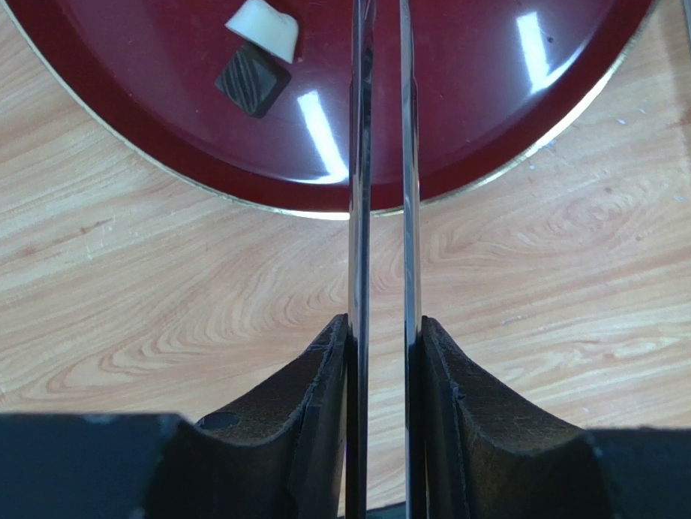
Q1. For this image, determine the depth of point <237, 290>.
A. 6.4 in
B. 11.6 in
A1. B

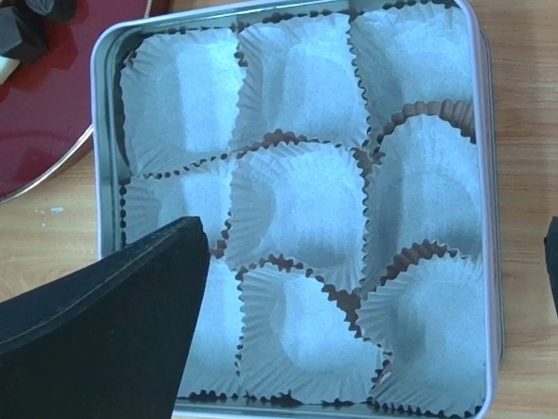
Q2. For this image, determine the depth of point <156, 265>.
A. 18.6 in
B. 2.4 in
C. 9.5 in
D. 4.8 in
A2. D

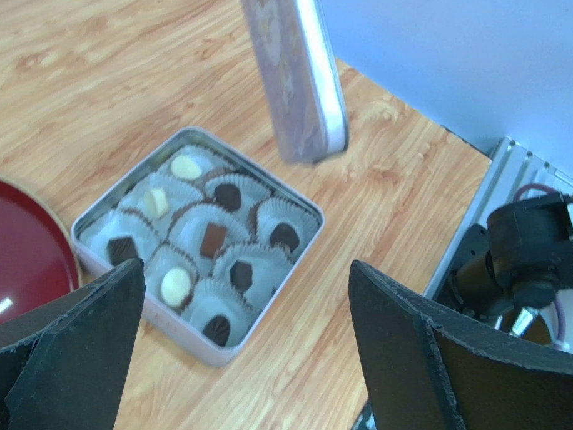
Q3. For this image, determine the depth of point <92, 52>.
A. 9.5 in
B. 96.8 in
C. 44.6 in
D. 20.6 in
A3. D

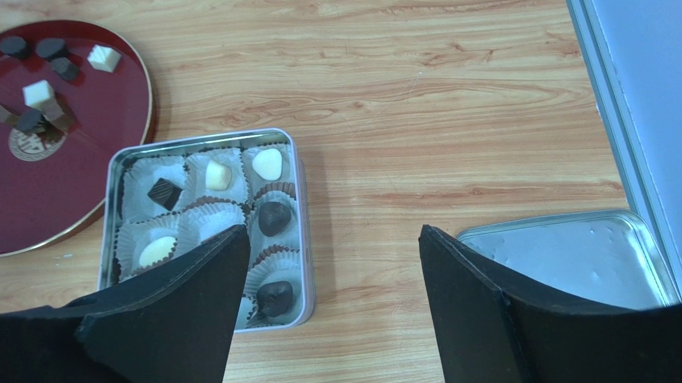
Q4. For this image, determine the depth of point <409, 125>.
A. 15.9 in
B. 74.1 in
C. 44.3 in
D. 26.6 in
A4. A

